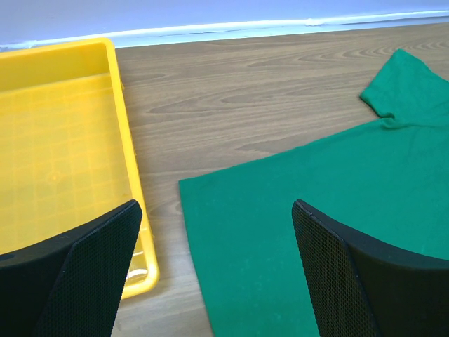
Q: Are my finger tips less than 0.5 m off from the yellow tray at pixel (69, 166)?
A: Yes.
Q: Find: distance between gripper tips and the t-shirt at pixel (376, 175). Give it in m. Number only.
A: 0.363
